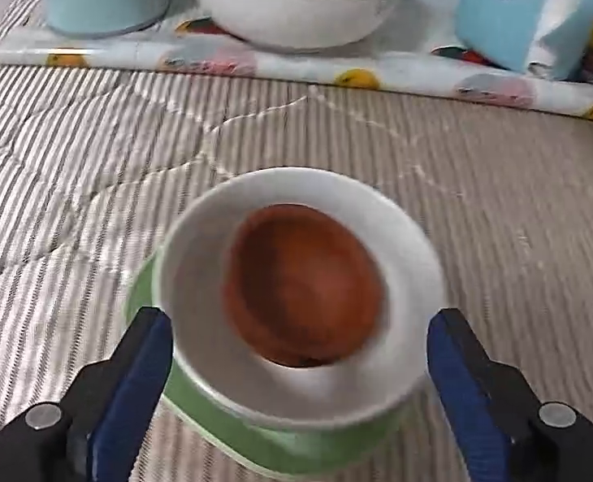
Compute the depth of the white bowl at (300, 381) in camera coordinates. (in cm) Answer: 20.8 cm.
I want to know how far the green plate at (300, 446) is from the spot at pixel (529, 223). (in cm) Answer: 23.6 cm.
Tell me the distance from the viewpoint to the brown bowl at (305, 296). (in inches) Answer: 8.9 in.
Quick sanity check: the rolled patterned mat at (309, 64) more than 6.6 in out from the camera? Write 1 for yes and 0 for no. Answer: 1
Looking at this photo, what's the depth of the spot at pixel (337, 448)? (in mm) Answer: 203 mm.
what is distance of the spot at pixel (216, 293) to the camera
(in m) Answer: 0.210 m.
